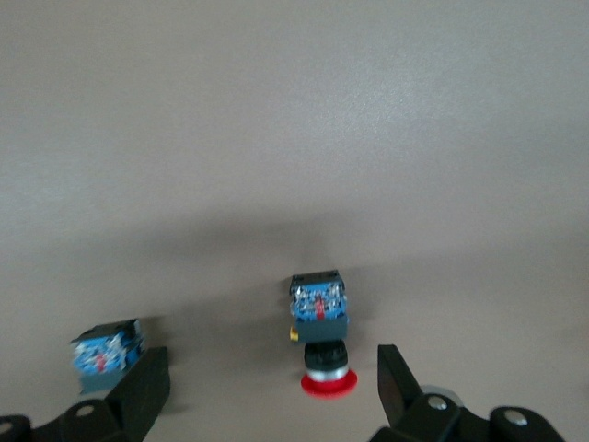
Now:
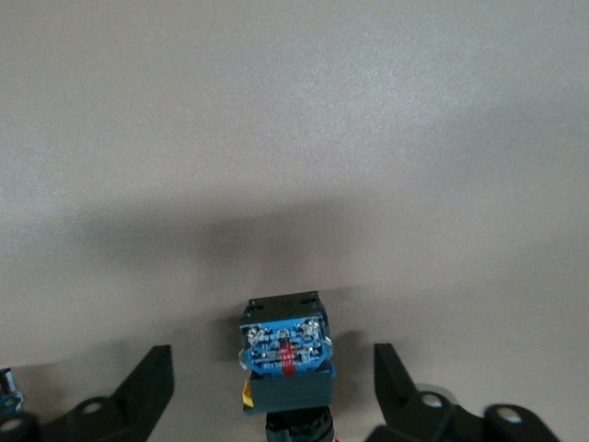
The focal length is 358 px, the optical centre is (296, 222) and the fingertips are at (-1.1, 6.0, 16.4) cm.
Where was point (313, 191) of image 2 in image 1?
[334, 204]
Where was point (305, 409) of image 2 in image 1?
[329, 341]
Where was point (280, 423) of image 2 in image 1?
[314, 349]
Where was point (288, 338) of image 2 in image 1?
[320, 295]
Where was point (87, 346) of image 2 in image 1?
[186, 305]
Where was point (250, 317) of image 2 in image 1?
[296, 283]
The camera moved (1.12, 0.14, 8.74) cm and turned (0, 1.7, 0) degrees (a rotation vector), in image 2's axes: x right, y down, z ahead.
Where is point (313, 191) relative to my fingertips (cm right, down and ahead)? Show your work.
In image 1: (334, 204)
Lens distortion: small
Without the rotation = (334, 204) rotated by (0, -1.7, 0) degrees = (323, 204)
Parallax in y = 204 − 191 = 13 px
Pixels from centre = 204 − 222 = -18 px
Depth = (focal length × move down − pixels from centre × move ahead) / parallax = (358 × 0.14 − (-18) × 8.74) / 13 = (50.12 − (-157.32)) / 13 = 207.44 / 13 = 16.0 cm
Right of the camera = (x − centre x) × depth / focal length = (313 − 296) × 16.0 / 358 = 0.8 cm
Down from the camera = (y − centre y) × depth / focal length = (191 − 222) × 16.0 / 358 = -1.4 cm
From the fingertips = (right, down, depth) − fingertips = (0.8, -1.4, 16.0) − (-1.1, 6.0, 16.4) = (1.9, -7.4, -0.4) cm
Is that point where the fingertips would close? no
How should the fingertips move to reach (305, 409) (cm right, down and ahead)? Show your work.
In image 1: (329, 341)
Lens distortion: small
Without the rotation = (329, 341) rotated by (0, -1.7, 0) degrees = (318, 341)
Parallax in y = 341 − 409 = -68 px
Pixels from centre = 341 − 222 = 119 px
Depth = (focal length × move down − pixels from centre × move ahead) / parallax = (358 × 0.14 − 119 × 8.74) / (-68) = (50.12 − 1040.06) / (-68) = -989.94 / (-68) = 14.6 cm
Right of the camera = (x − centre x) × depth / focal length = (305 − 296) × 14.6 / 358 = 0.4 cm
Down from the camera = (y − centre y) × depth / focal length = (409 − 222) × 14.6 / 358 = 7.6 cm
From the fingertips = (right, down, depth) − fingertips = (0.4, 7.6, 14.6) − (-1.1, 6.0, 16.4) = (1.5, 1.6, -1.8) cm
Is that point where the fingertips would close? maybe
